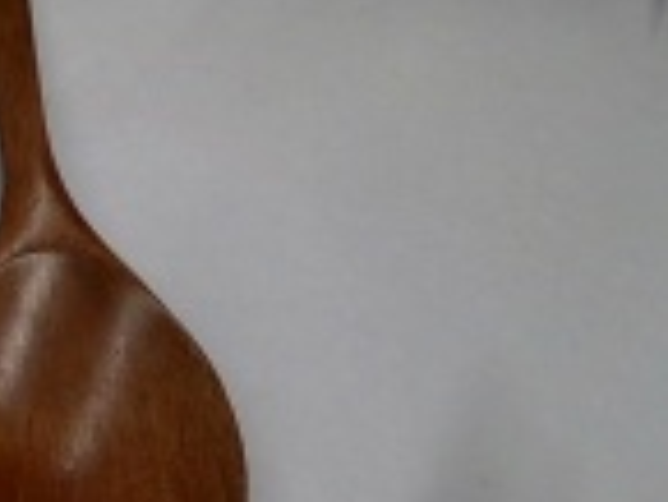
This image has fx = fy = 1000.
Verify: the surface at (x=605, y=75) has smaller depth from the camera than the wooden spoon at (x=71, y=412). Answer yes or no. no
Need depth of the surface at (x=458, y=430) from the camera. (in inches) 6.0 in
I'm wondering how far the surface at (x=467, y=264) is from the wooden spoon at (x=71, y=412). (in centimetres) 7.8 cm
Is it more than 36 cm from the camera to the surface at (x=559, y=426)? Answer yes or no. no
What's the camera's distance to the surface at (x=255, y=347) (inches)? 6.1 in
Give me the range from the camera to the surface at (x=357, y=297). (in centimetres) 16.6 cm
